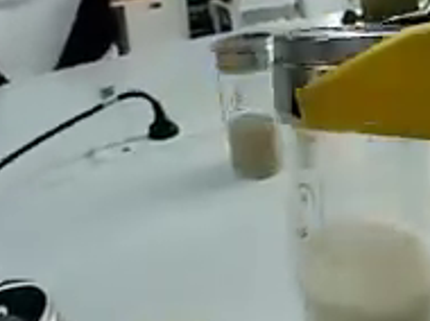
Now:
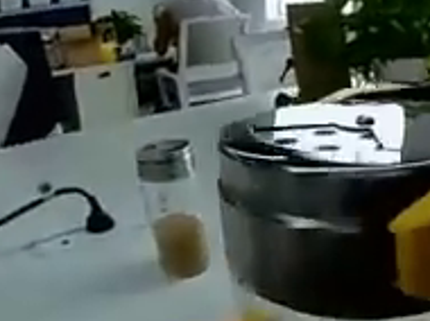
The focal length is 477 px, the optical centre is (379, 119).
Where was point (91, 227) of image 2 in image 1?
[154, 134]
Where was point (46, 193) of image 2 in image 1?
[107, 98]
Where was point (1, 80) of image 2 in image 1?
[54, 4]
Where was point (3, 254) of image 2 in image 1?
[58, 163]
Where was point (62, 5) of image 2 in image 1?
out of view
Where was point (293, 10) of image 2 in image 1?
out of view
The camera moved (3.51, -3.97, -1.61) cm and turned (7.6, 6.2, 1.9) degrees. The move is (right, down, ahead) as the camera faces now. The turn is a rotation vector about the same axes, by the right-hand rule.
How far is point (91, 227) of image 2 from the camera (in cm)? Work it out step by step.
Same point in image 1: (154, 134)
Lens distortion: too large to triangulate
Depth ≈ 48.5 cm
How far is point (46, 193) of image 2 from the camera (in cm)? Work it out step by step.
Same point in image 1: (107, 98)
Lens distortion: too large to triangulate
Depth ≈ 44.5 cm
